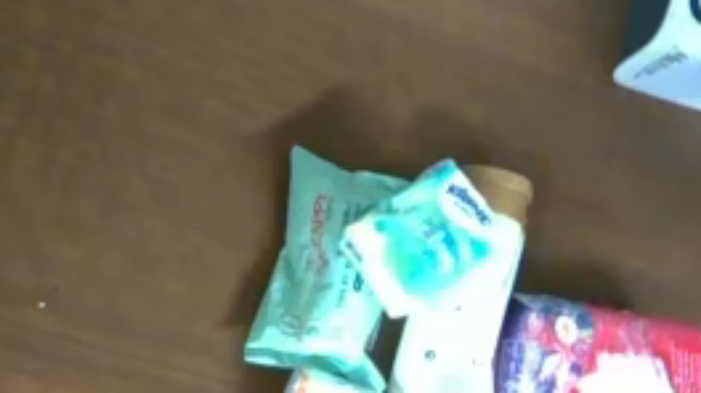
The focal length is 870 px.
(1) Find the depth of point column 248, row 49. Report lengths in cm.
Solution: Roughly 52.2 cm.
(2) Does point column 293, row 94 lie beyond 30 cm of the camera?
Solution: Yep
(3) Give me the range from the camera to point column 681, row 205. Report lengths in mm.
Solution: 617 mm, roughly.
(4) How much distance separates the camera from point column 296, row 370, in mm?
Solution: The camera is 467 mm from point column 296, row 370.
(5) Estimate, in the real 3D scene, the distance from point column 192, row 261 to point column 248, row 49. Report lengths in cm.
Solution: Best guess: 13.5 cm.
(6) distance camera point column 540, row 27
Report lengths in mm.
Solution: 602 mm from the camera.
